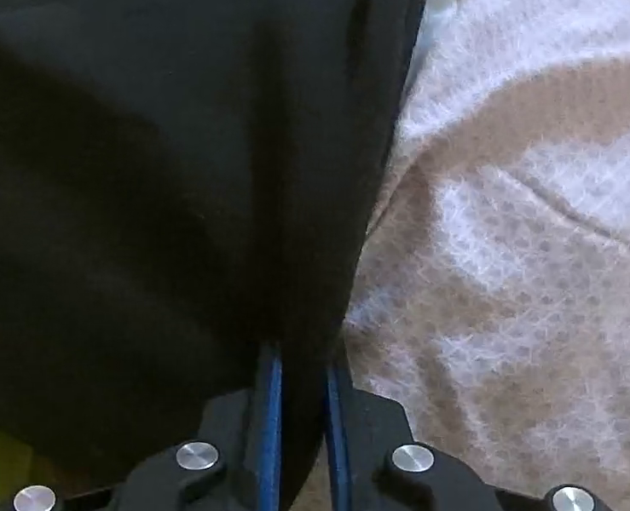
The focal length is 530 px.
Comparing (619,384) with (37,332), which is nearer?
(619,384)

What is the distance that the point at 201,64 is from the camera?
0.503 ft

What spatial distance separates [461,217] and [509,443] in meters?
0.058

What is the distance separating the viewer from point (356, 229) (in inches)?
4.96

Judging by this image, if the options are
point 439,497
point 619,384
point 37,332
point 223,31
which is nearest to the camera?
point 439,497

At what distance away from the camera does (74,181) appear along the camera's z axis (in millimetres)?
147

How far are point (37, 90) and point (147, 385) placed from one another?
0.109m

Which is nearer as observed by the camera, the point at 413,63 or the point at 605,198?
the point at 605,198

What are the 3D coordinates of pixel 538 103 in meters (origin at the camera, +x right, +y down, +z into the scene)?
(0.061, -0.041, 0.129)

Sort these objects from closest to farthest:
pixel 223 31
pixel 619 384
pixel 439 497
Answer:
pixel 439 497 < pixel 619 384 < pixel 223 31

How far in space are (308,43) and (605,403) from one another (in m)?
0.131

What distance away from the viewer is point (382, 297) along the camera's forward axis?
128mm

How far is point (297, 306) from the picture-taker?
0.123 meters

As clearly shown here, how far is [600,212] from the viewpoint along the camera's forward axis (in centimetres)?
12.2

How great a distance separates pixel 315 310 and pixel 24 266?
92 mm

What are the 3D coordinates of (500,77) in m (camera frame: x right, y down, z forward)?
(0.054, -0.051, 0.137)

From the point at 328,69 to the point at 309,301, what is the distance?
0.224 ft

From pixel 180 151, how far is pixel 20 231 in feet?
0.194

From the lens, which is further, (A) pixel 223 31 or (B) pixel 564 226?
(A) pixel 223 31

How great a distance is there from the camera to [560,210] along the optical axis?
0.404 feet

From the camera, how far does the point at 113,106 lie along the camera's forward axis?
5.86 inches

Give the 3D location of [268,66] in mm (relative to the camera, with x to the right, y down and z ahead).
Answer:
(-14, -56, 149)

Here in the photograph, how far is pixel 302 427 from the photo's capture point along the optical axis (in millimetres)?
117
